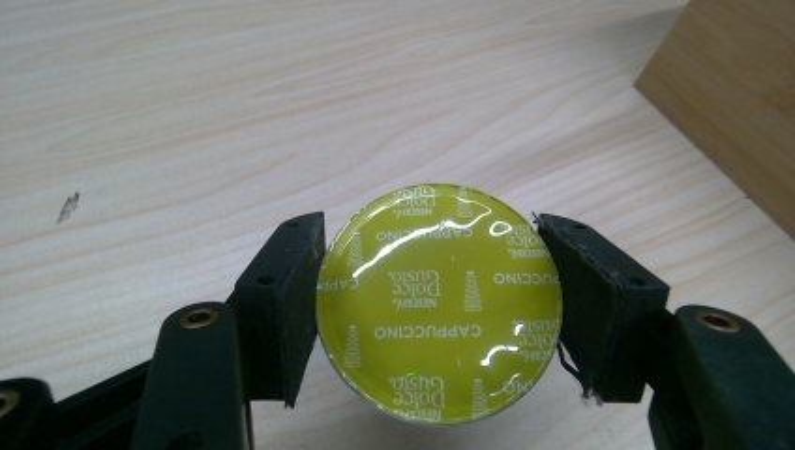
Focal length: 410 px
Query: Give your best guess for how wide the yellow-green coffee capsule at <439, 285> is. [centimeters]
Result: Looks like 4.6 cm.
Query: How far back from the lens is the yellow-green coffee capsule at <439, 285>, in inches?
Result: It's about 3.1 in away.
